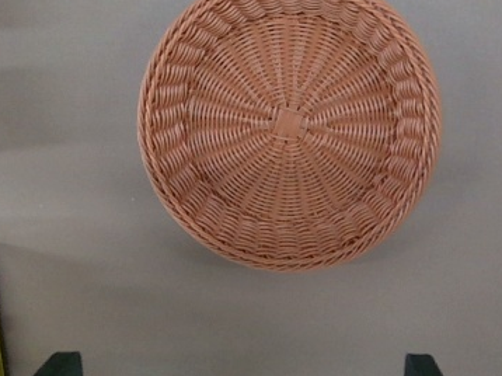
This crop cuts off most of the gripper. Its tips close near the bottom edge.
1. Project the fingertip-to-round reddish-brown basket at pixel x=289, y=105 vector onto the approach axis: how long is it?
41.6 centimeters
2. What would it take, sideways and vertically, for the arm to point at the round reddish-brown basket at pixel x=289, y=105?
right: 1.6 centimeters; up: 6.8 centimeters
